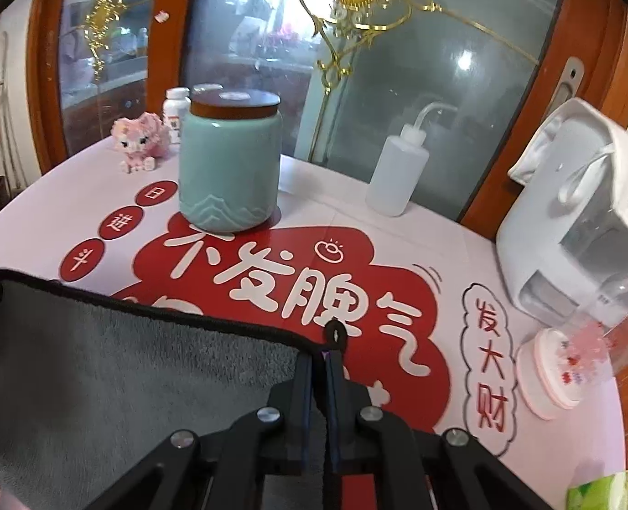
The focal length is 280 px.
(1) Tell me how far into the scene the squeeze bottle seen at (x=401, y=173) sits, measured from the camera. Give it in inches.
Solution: 13.6 inches
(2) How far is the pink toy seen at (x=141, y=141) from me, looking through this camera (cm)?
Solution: 32.8 centimetres
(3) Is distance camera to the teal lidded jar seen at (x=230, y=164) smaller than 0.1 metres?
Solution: nope
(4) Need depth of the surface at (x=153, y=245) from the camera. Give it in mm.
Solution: 257 millimetres
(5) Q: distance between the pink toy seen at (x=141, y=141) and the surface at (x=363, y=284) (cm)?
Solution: 36.5 centimetres
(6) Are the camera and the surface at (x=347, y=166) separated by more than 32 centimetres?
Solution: yep
